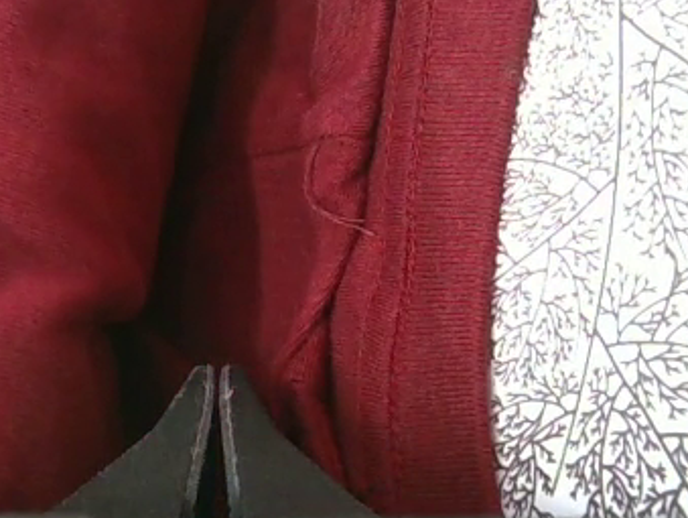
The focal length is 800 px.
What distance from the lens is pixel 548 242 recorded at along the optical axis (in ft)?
0.386

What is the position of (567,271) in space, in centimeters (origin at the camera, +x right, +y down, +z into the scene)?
(3.0, 0.2, 11.4)

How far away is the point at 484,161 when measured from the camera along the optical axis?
12.6cm

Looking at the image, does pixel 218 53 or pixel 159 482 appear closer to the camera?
pixel 159 482

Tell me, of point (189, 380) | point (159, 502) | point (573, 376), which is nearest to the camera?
point (159, 502)

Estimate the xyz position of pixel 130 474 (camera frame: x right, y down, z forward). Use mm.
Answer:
(-25, 25, 90)

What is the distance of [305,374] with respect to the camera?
0.136 meters

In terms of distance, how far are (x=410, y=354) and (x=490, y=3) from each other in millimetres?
55

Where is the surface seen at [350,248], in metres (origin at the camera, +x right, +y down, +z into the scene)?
(0.001, -0.002, 0.136)

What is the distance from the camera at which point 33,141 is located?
0.373 ft

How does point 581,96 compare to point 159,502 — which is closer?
point 159,502

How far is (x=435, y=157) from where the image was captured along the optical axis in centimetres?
12.8

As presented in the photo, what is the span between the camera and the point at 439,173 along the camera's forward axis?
12.8 centimetres

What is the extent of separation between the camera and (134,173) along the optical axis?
13.4cm

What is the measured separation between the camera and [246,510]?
0.081 metres

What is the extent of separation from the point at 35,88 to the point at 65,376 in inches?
1.72

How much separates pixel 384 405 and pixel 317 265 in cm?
2.9

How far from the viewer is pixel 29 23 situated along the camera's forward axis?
117 millimetres

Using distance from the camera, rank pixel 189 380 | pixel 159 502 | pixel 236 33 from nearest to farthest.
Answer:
pixel 159 502
pixel 189 380
pixel 236 33

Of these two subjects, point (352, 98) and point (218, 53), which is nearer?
point (352, 98)

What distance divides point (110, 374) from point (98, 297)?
1.5 cm

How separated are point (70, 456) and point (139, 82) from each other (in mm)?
64

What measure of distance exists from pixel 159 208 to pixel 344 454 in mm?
54
